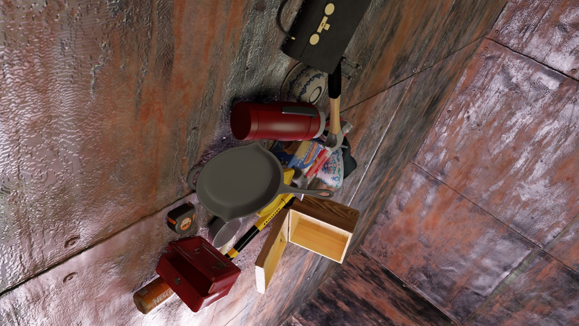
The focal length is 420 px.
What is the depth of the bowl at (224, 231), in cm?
109.0
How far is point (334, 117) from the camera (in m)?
1.036
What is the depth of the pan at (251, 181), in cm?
93.5
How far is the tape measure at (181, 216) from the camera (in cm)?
89.6
